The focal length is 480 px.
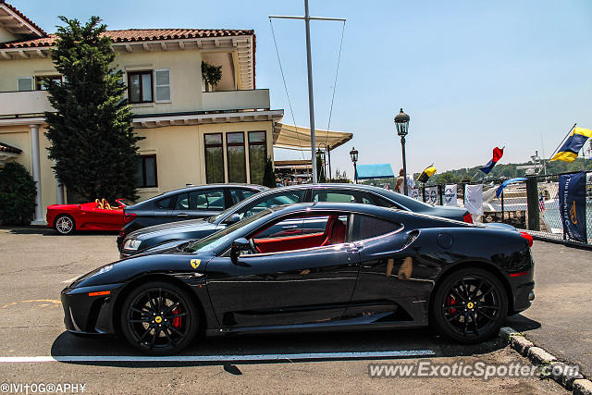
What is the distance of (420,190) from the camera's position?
20.2m

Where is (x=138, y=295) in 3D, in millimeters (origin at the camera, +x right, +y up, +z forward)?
(-1404, -873, 4238)

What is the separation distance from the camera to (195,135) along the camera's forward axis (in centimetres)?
1928

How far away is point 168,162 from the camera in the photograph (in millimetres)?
19344

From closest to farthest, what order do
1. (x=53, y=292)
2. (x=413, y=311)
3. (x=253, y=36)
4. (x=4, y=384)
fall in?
(x=4, y=384) < (x=413, y=311) < (x=53, y=292) < (x=253, y=36)

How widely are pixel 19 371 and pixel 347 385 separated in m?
2.66

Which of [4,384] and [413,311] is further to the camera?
[413,311]

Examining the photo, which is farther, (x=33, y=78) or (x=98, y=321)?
(x=33, y=78)

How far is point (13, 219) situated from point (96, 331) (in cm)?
1597

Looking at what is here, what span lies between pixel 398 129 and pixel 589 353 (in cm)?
1180

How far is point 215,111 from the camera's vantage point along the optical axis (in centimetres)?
1892

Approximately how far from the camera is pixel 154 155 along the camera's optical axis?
63.6 ft

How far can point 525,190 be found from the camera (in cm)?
1270

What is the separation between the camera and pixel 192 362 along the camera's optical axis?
4.08 m

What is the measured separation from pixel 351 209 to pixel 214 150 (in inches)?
605

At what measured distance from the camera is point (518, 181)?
12.1 meters

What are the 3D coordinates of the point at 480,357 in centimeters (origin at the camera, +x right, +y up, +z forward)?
(158, -137, 408)

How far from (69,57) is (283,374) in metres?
16.8

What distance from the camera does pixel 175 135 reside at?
19.3 m

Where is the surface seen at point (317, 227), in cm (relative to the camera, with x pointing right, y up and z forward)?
(25, -34, 553)

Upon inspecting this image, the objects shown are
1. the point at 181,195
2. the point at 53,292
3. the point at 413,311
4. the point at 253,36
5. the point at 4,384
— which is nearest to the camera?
the point at 4,384

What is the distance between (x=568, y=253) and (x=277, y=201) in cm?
558

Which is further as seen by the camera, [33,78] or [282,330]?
[33,78]
